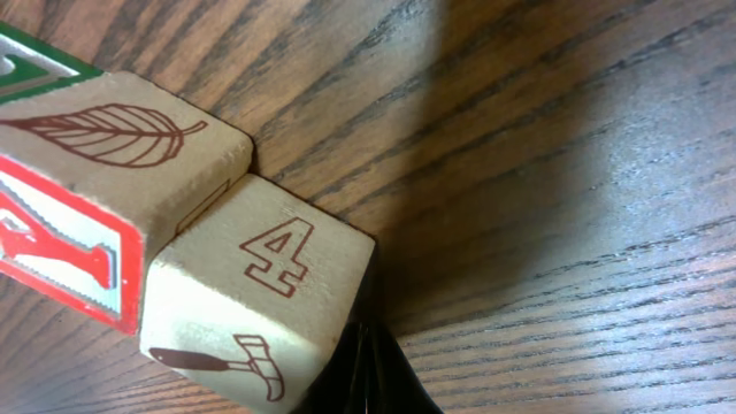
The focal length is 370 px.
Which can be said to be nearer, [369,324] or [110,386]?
[369,324]

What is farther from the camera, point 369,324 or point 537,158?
point 369,324

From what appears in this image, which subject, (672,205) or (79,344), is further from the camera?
(79,344)

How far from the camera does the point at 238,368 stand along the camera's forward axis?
63mm

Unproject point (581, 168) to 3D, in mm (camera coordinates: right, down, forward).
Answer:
(36, -6, 62)

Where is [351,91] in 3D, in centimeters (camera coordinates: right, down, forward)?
(-0.2, -2.0, 6.4)

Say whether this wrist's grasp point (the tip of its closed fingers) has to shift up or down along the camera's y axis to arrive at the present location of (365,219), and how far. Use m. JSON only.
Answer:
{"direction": "up", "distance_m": 0.032}

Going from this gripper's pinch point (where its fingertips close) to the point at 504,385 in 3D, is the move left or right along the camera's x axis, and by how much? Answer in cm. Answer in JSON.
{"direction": "right", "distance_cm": 3.6}

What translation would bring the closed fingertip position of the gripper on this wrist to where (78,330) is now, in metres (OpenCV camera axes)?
(-0.106, 0.012, 0.043)

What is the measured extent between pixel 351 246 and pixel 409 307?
0.084 feet

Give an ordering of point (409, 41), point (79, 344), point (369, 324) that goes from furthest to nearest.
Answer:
1. point (79, 344)
2. point (369, 324)
3. point (409, 41)

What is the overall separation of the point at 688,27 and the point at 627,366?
69 mm

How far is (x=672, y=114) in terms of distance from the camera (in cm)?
5.4

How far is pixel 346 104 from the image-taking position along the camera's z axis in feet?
0.21

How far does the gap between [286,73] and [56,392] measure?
8.20 inches

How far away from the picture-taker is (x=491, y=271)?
77 millimetres

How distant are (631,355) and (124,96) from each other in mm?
115

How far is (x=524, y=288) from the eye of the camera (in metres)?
0.08

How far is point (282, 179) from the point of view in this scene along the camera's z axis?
0.08 m

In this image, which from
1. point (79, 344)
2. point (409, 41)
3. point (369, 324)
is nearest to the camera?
point (409, 41)

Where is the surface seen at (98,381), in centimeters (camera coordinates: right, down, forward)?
(-11.4, 7.5, 15.8)

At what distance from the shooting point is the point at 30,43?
0.235 feet

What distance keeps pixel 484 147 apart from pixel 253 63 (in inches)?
1.70

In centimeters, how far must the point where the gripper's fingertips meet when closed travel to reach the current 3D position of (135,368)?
10.4

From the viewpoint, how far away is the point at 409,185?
0.07 meters

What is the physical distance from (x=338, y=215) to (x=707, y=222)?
0.213ft

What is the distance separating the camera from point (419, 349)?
0.10 meters
